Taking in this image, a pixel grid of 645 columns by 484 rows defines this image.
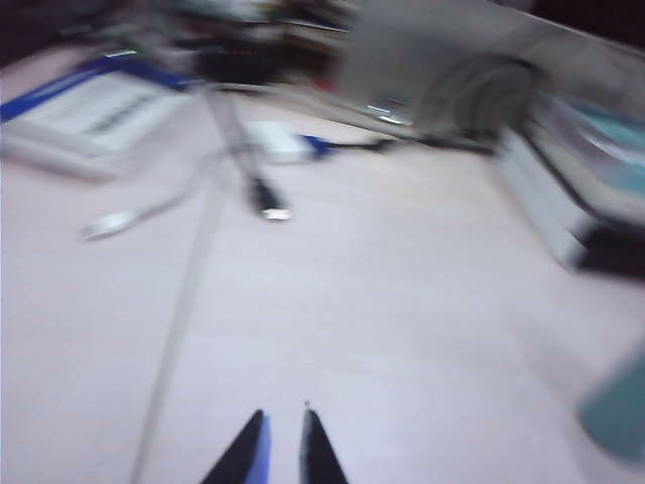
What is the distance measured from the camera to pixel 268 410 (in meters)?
0.22

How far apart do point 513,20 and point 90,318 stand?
511 mm

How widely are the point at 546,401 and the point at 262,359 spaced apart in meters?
0.17

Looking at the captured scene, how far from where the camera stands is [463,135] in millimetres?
585

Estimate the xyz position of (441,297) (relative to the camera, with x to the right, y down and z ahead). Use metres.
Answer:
(0.080, 0.039, 0.330)

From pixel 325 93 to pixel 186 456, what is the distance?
1.528 ft

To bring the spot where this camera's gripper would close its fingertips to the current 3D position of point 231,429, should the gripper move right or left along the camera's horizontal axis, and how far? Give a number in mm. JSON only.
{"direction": "left", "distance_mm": 36}

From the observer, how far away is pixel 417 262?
357mm

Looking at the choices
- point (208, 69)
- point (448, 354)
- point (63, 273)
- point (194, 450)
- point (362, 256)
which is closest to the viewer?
point (194, 450)

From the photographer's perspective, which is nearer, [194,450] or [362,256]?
[194,450]

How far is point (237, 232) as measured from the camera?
32.1 centimetres

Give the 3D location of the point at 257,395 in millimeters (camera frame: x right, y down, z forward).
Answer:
(-36, 75, 225)

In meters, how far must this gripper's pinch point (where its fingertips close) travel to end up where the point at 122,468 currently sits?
0.13

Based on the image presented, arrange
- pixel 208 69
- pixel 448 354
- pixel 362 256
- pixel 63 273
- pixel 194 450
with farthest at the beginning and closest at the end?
1. pixel 208 69
2. pixel 362 256
3. pixel 448 354
4. pixel 63 273
5. pixel 194 450

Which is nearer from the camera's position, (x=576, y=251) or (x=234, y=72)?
(x=576, y=251)

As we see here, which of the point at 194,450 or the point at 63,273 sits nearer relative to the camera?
the point at 194,450

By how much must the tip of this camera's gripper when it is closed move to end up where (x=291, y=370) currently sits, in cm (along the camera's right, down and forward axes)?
(-1.2, 2.9, 14.7)

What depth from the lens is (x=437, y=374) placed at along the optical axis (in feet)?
0.88

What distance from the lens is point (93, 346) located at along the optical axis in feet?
0.72

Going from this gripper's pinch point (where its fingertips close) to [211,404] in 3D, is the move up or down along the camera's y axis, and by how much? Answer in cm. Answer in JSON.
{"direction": "down", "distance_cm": 3.8}

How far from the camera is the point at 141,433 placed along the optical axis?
0.645 ft

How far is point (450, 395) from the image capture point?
0.26 metres

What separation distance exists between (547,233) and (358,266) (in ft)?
0.73

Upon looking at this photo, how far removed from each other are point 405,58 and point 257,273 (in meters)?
0.36

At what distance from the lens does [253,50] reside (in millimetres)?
532

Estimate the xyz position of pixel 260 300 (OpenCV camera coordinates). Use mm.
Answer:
(-42, 35, 273)

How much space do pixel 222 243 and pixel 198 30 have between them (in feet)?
1.08
